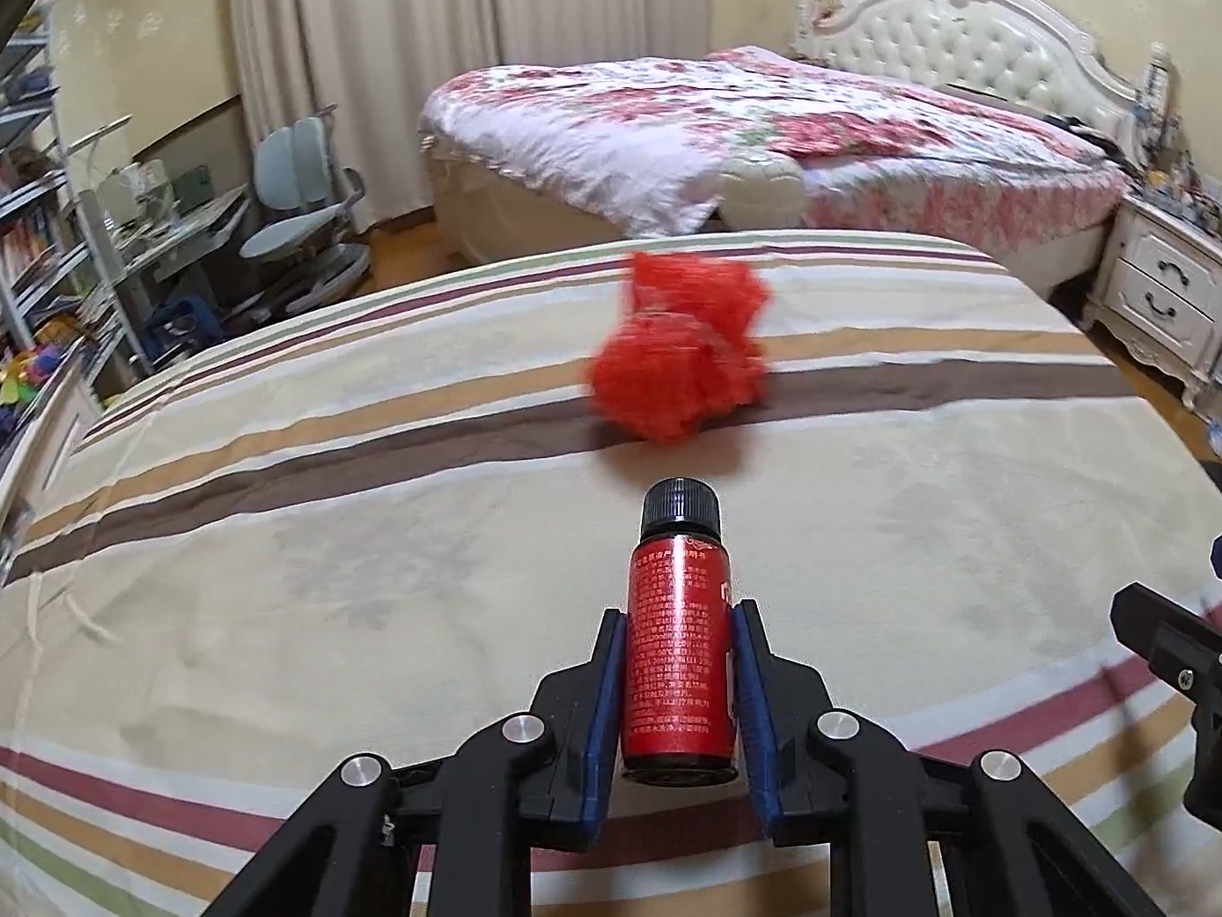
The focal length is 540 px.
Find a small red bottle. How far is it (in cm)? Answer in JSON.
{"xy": [678, 728], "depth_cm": 9.1}
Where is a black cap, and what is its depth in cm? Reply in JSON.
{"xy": [678, 506], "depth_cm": 12.4}
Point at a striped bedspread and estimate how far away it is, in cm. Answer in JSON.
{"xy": [341, 533], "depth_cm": 16.6}
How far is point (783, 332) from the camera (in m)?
0.238
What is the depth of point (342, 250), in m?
1.812
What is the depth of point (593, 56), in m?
2.092
